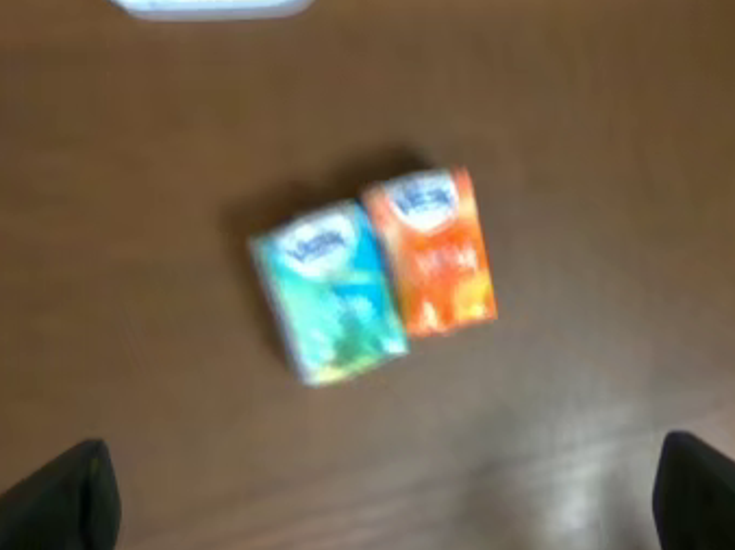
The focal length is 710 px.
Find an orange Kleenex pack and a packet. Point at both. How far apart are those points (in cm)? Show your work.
Orange Kleenex pack: pixel (420, 205), depth ≈ 34.2 cm
Packet: pixel (318, 264), depth ≈ 32.5 cm
Difference in the image plane ≈ 5.5 cm
Depth difference = 34.2 - 32.5 = 1.7 cm
Distance = √(difference in the image plane² + depth difference²) = √(5.5² + 1.7²) = 5.8 cm
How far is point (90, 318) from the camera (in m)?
0.316
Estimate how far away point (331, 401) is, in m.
0.356
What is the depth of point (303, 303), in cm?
32.3
